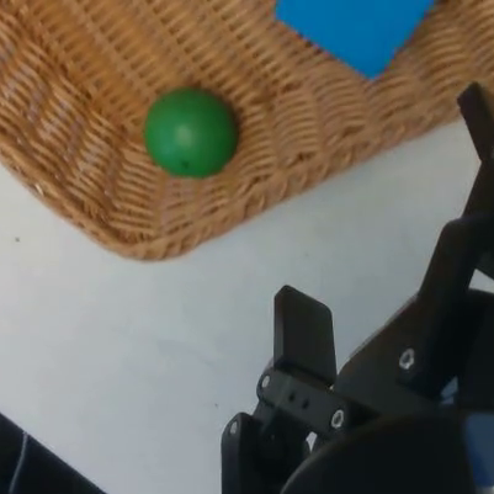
If the aim is to nudge the blue cube at column 357, row 27 so it ends up nearer the green ball, should the gripper contact the blue cube at column 357, row 27 on its left or right side from the camera's perspective?
right
Making a two-panel strip of the green ball and the blue cube at column 357, row 27 arranged as they are in the photo, which panel goes on the right, the blue cube at column 357, row 27 or the green ball?
the blue cube
